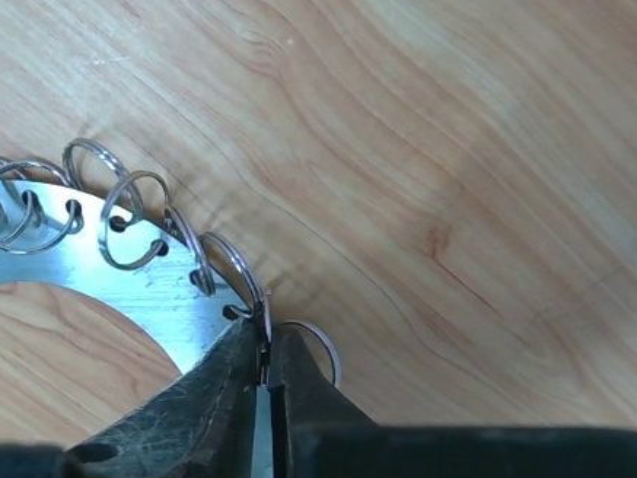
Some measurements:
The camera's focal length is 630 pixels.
<question>I'd like the distance from the camera to pixel (166, 410). Give it in centimetres. Leave out the unit.</question>
<answer>9.1</answer>
<question>How much distance separates the camera from pixel (394, 295)? Give it in centimetres. Leave out the unit.</question>
<answer>14.7</answer>
<question>Range to pixel (120, 95)? Give it in centimetres. Leave out the unit.</question>
<answer>13.9</answer>
<question>Work out whether pixel (305, 467) or pixel (222, 194) is the more distant one.</question>
<answer>pixel (222, 194)</answer>
<question>Find the depth of pixel (264, 172). Give it in centimetres. Leave out the unit.</question>
<answer>14.1</answer>
<question>Compute the depth of pixel (378, 293) in camera coordinates. Give it in centimetres. Leave out the unit.</question>
<answer>14.7</answer>
<question>Estimate how far pixel (305, 467) lies from pixel (120, 95) in the physical scene. Give it in centimetres. Leave out the unit.</question>
<answer>12.3</answer>
